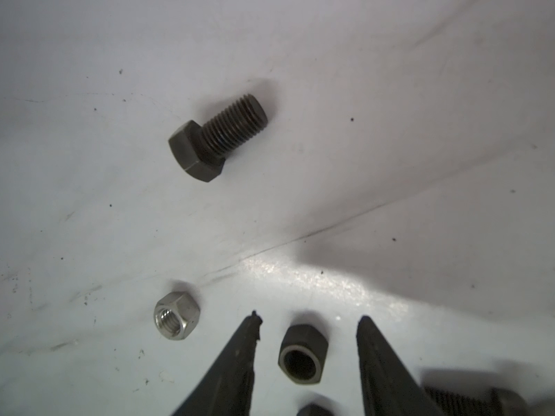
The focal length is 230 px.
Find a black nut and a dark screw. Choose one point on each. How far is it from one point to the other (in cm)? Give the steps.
Black nut: pixel (303, 350), depth ≈ 11.4 cm
Dark screw: pixel (201, 146), depth ≈ 10.0 cm
Gap in the image plane ≈ 10.0 cm
Depth gap = 11.4 - 10.0 = 1.4 cm
Straight-line distance = sqrt(gap in the image plane^2 + depth gap^2) = sqrt(10.0^2 + 1.4^2) = 10.1 cm
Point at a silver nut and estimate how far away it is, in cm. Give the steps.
Location: (176, 309)
Edge pixels: (163, 297), (190, 333)
Apparent size = sqrt((190 - 163)^2 + (333 - 297)^2) = 45 px
Real size ≈ 2.5 cm
Depth = focal length * real size / apparent size = 230 * 2.5 / 45 = 12.8 cm
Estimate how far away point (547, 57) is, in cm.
7.8
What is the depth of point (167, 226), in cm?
13.9
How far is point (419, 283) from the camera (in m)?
0.105
